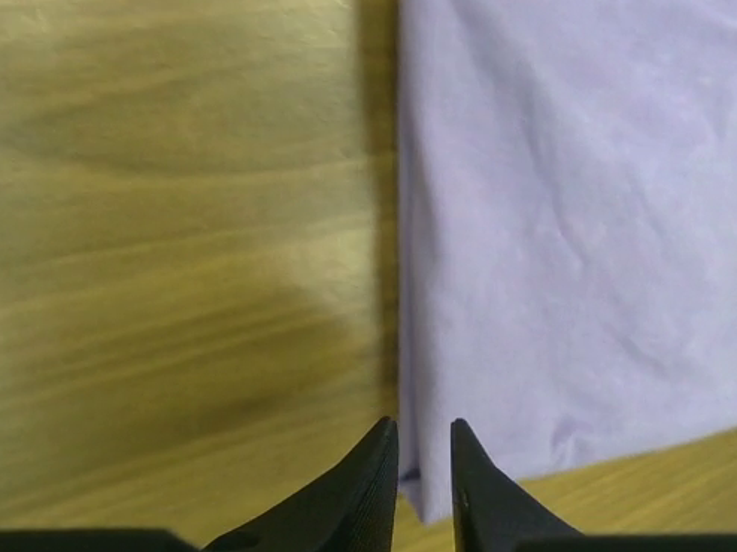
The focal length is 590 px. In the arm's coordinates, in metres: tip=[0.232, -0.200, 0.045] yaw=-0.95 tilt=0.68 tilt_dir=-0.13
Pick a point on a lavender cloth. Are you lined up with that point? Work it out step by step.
Lavender cloth: at (658, 184)
Spot straight below the gripper: (370, 380)
Gap right in the picture ≈ 0.096 m
Gap up in the picture ≈ 0.053 m
Picture right, in the arm's axes = (cos(yaw), sin(yaw)) = (cos(-0.95), sin(-0.95)) = (0.582, -0.813)
Picture up, in the arm's axes = (-sin(yaw), cos(yaw)) = (0.813, 0.582)
Move = gap right × picture right + gap up × picture up = 0.096 × (0.582, -0.813) + 0.053 × (0.813, 0.582) = (0.099, -0.047) m
Goal = tip + move = (0.232, -0.200) + (0.099, -0.047) = (0.331, -0.247) m
Length of the move = √(0.099² + (-0.047)²) = 0.110 m
Lined up (within 0.02 m)? 0.110 ≥ 0.02, so no
